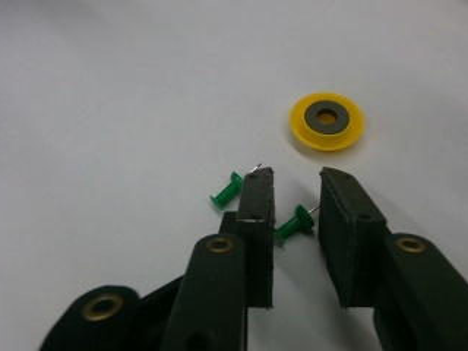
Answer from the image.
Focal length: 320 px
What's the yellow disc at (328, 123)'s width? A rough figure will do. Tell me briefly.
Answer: Around 3 centimetres, I'd say.
